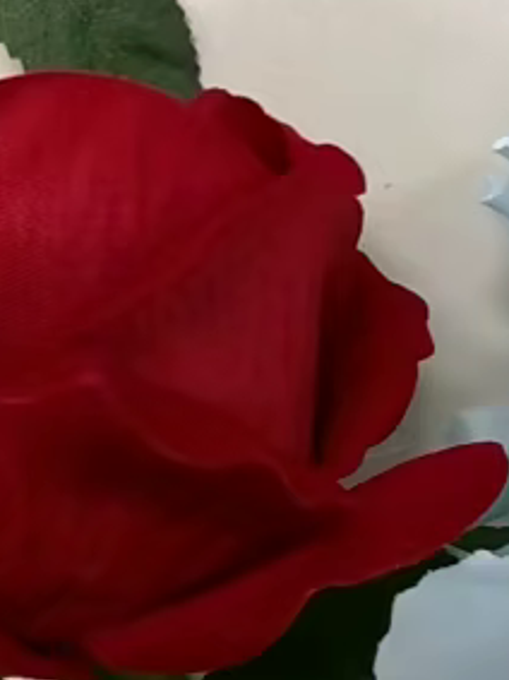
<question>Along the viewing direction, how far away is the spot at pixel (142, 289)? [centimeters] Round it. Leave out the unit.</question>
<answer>9</answer>
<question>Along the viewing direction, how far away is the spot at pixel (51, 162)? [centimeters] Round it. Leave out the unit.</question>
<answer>9</answer>
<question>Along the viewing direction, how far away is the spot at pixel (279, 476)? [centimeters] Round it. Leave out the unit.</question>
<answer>8</answer>
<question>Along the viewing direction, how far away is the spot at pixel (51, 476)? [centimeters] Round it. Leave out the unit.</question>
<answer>9</answer>
